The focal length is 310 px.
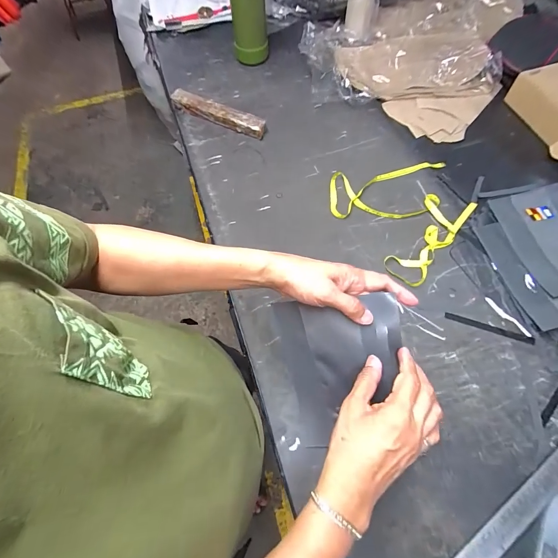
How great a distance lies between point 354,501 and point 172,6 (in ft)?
4.872

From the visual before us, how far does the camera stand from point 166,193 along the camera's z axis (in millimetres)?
2091

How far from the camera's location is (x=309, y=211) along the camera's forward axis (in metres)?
0.654

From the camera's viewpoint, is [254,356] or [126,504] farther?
[254,356]

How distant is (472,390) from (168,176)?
2038 mm

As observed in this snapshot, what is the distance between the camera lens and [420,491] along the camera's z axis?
0.434 m

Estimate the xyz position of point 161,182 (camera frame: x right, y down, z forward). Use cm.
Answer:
(-78.4, -64.8, 207.5)

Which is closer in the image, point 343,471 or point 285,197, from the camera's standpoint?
point 343,471

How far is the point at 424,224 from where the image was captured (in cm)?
63.4

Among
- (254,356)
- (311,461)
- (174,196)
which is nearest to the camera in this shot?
(311,461)

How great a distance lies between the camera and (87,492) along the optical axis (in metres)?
0.195

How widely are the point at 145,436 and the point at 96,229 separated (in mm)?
254

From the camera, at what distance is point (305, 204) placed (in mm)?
662

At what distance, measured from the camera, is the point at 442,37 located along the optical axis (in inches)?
37.42

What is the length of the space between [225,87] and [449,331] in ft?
2.799

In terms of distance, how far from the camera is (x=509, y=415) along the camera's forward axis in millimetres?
472

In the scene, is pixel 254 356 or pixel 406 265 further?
pixel 406 265

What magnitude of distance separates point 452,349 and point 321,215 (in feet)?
1.134

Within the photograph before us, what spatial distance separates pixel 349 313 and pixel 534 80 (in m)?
0.866

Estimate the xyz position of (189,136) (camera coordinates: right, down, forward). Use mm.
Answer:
(-223, -355, 774)

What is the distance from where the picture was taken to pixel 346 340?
0.393 metres

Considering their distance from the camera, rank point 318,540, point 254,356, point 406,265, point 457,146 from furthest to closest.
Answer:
point 457,146
point 406,265
point 254,356
point 318,540

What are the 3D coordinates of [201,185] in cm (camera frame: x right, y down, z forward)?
(-17.6, -21.2, 70.1)
